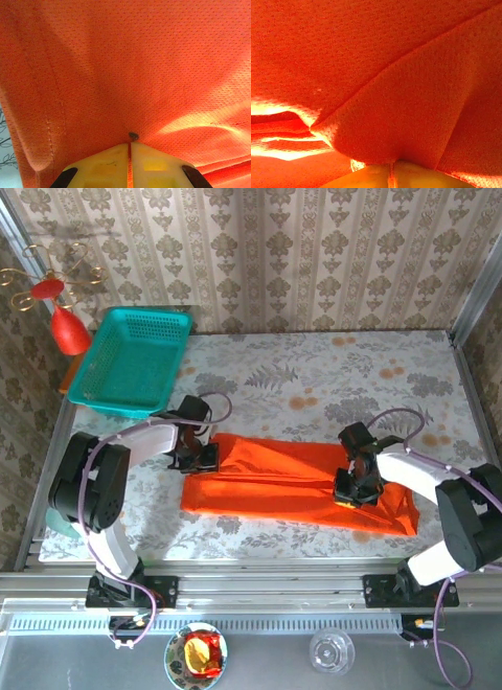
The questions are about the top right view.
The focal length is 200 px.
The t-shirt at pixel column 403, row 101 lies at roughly 6.8 cm from the camera.
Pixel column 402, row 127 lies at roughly 7.4 cm from the camera.
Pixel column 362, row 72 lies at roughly 6.6 cm from the camera.
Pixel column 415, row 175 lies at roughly 7.2 cm from the camera.
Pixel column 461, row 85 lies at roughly 6.2 cm from the camera.
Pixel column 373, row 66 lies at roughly 6.5 cm from the camera.
